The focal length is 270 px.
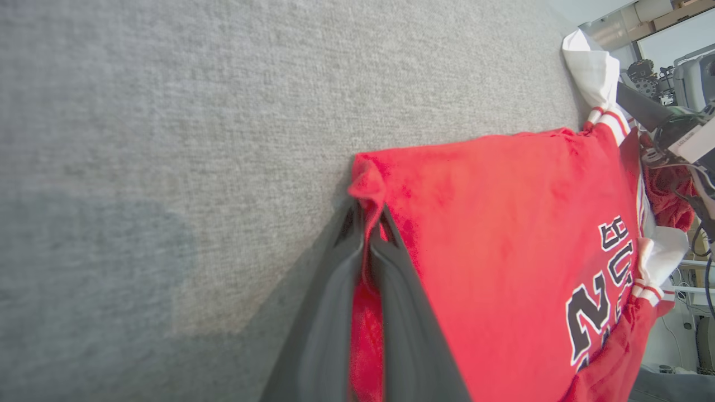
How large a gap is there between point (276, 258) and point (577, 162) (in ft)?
0.68

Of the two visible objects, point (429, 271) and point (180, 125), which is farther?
point (429, 271)

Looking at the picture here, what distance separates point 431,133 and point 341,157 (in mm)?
49

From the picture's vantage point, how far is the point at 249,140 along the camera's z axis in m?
0.08

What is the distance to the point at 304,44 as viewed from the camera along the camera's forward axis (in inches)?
3.60

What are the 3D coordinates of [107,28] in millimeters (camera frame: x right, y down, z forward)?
(-60, -39, 62)

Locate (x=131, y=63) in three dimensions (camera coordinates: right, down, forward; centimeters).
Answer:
(-5.4, -3.1, 6.4)

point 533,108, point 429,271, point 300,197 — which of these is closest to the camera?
point 300,197

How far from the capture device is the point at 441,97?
128 mm

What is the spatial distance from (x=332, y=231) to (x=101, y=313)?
0.187 feet

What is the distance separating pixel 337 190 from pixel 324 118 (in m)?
0.02

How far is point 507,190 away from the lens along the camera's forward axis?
139 mm

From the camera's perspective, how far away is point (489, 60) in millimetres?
162

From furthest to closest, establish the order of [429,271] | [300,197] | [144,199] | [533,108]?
[533,108], [429,271], [300,197], [144,199]

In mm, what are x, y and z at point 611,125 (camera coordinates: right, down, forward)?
(213, -54, 218)

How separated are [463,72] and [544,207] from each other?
9.2 centimetres

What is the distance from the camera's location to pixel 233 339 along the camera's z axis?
0.221 ft

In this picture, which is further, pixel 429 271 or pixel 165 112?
pixel 429 271

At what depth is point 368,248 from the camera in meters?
0.08

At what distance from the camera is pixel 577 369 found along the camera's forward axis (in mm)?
157

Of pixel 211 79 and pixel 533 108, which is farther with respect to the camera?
pixel 533 108

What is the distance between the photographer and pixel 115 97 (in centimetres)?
6.1

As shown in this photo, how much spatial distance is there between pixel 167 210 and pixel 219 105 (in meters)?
0.03
